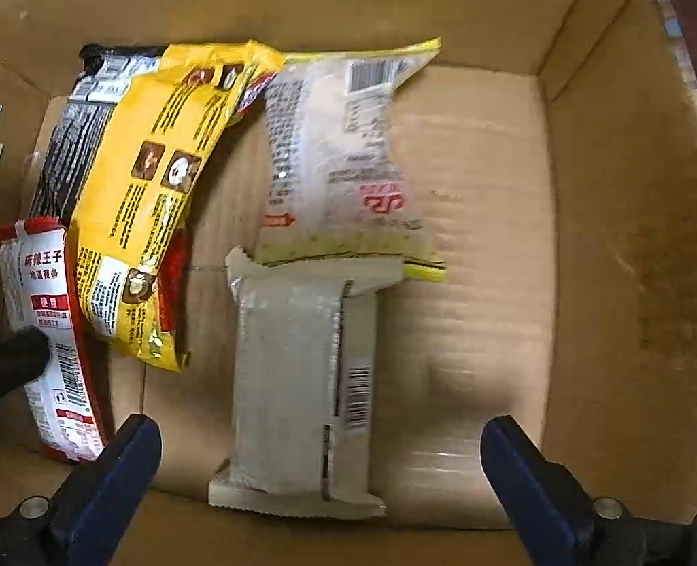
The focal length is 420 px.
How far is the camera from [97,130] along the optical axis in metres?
0.163

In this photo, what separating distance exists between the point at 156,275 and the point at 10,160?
155mm

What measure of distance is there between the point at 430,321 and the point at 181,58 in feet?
0.572

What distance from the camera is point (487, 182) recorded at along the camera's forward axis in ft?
0.618

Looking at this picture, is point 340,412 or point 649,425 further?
point 340,412

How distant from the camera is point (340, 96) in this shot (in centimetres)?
16.0

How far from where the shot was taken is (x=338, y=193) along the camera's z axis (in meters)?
0.159

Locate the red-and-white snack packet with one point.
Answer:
[49, 344]

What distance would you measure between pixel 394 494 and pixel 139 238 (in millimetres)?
157

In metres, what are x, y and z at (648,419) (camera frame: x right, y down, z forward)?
(0.099, 0.043, 0.107)

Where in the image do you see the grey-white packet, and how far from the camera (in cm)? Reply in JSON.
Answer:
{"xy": [302, 384], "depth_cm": 14.9}

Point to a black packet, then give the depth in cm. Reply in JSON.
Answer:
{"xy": [77, 140], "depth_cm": 16.3}

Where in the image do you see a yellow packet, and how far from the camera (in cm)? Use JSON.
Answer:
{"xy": [160, 195], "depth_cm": 16.0}

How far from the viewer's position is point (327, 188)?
0.523ft

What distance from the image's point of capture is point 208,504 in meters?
0.171

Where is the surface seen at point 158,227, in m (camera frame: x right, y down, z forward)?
(-0.078, -0.023, 0.160)

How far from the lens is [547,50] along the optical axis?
0.171 metres

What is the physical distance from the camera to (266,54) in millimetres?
174

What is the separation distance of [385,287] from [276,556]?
4.72 inches

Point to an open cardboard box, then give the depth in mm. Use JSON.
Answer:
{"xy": [627, 283], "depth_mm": 128}

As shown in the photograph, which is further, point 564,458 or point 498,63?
point 498,63
